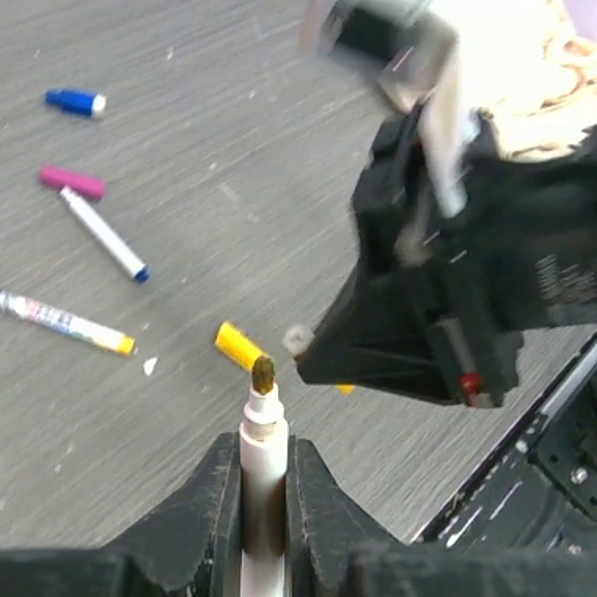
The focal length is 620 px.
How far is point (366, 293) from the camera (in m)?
0.232
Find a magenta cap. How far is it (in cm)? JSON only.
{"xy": [90, 187], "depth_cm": 40.9}
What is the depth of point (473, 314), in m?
0.204
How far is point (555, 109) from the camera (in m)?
0.572
